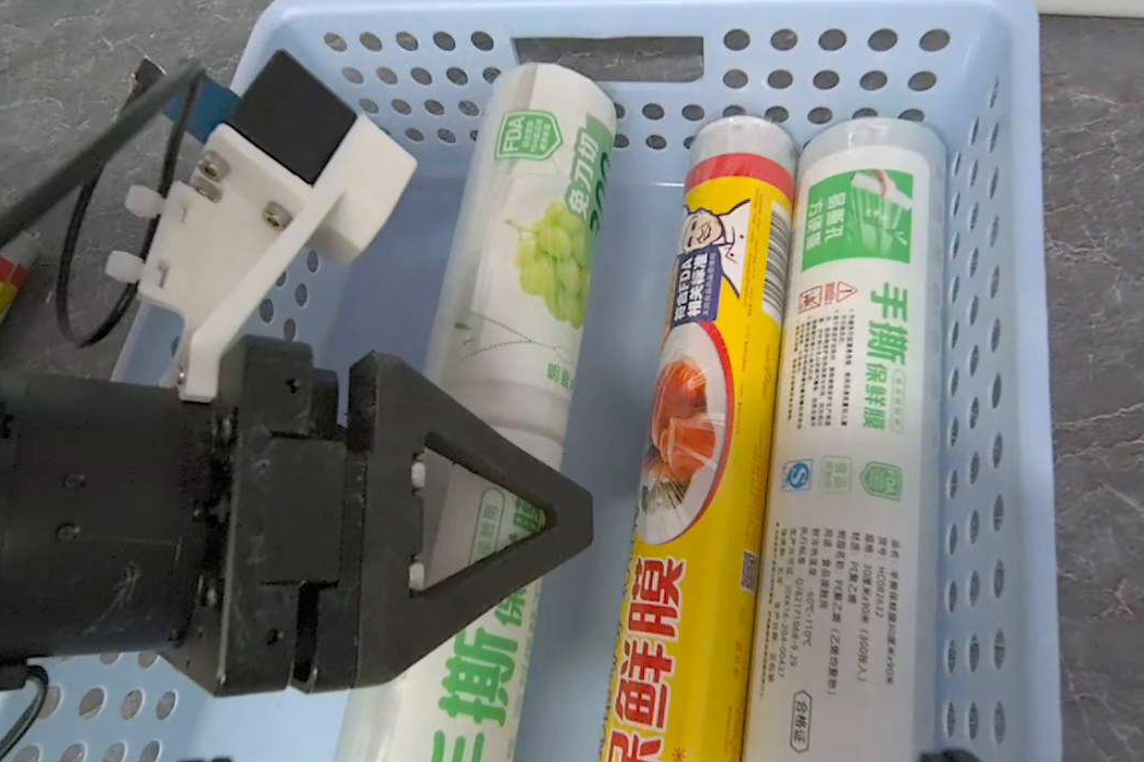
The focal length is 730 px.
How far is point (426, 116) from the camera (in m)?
0.30
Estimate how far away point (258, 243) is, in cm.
18.8
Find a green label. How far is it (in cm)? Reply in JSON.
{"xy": [856, 224], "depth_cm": 23.2}
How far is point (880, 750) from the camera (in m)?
0.18
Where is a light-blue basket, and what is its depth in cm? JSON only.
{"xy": [799, 48], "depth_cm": 23.8}
